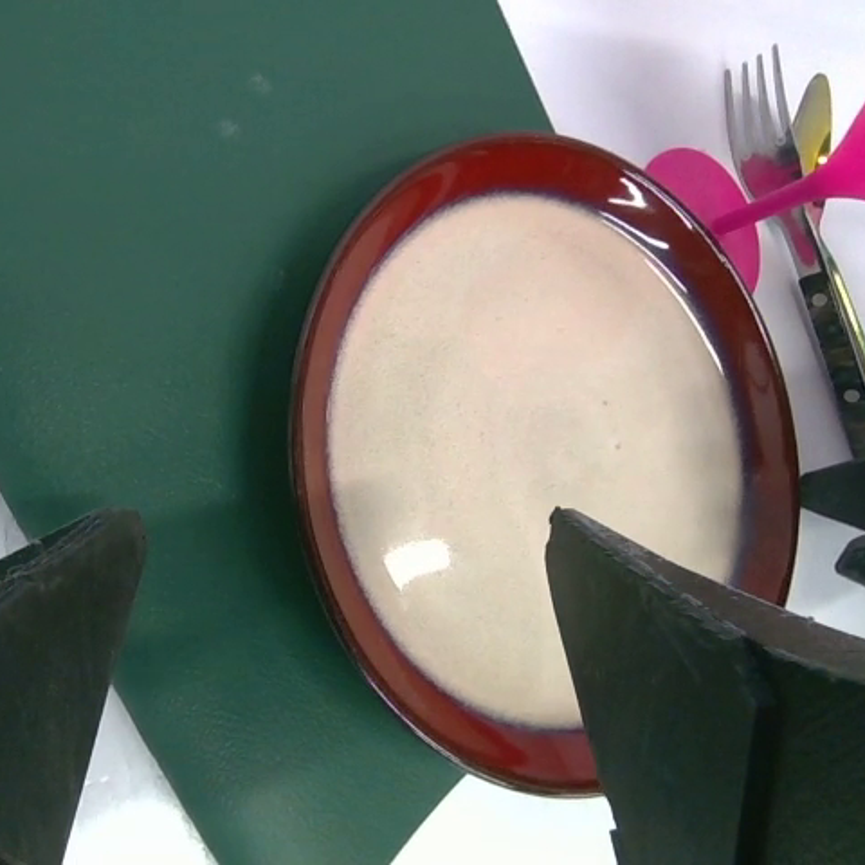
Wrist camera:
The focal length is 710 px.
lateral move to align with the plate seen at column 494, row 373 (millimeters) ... right 48
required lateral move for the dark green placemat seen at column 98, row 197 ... left
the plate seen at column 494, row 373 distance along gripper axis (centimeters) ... 7.5
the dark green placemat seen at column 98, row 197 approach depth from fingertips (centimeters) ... 8.1
